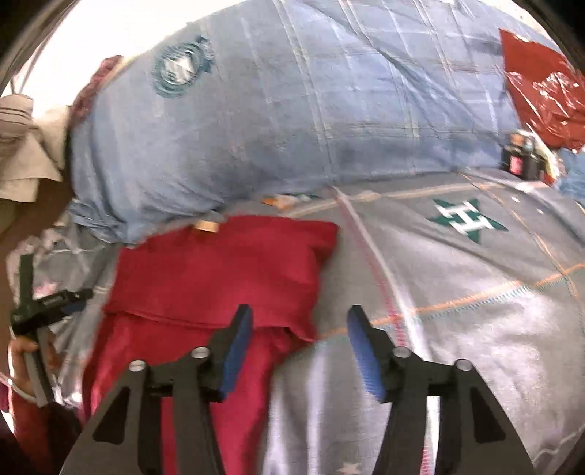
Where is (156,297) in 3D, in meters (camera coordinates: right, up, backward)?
(-0.182, -0.064, -0.250)

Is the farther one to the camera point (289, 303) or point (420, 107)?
point (420, 107)

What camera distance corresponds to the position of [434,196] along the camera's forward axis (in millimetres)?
276

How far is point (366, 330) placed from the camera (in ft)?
0.29

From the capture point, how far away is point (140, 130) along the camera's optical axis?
366mm

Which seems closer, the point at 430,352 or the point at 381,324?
the point at 430,352

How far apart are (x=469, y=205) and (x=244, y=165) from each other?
1.234ft

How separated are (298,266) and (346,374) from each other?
0.10 metres

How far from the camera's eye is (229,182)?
0.41 meters

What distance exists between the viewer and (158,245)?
37.3 cm

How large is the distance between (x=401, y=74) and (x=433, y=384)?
41.5 centimetres

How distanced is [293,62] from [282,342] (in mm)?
414

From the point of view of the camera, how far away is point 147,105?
0.34 m

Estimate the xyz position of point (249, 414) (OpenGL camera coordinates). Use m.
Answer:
(-0.038, -0.138, -0.148)

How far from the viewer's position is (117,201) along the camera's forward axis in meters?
0.45

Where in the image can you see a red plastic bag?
[541, 95]

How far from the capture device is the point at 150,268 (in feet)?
0.97
